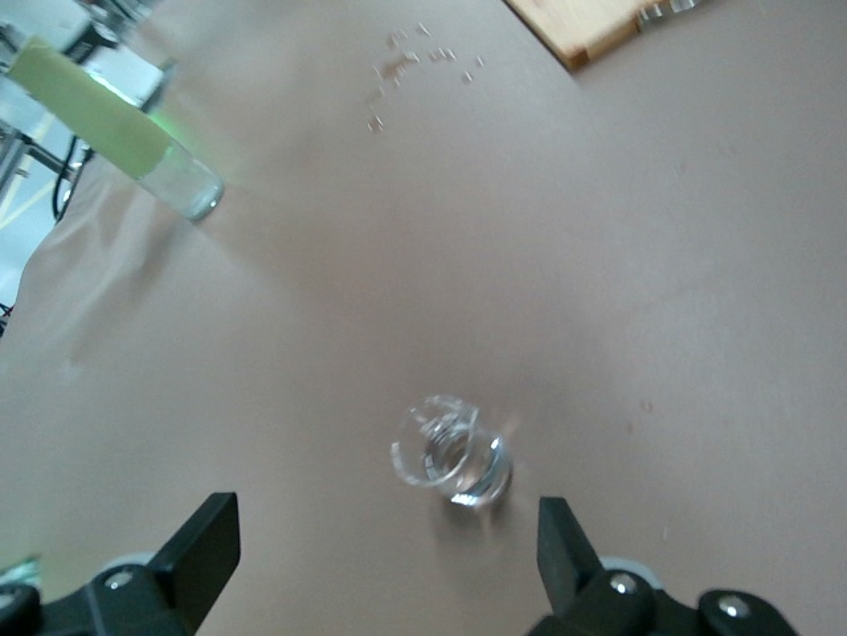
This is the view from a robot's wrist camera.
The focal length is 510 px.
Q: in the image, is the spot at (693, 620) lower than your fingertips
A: Yes.
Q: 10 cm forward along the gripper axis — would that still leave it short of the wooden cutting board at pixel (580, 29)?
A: Yes.
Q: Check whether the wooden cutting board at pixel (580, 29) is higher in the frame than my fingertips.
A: Yes.
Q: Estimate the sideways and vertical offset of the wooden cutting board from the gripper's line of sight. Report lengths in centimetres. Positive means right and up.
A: [+14.5, +27.4]
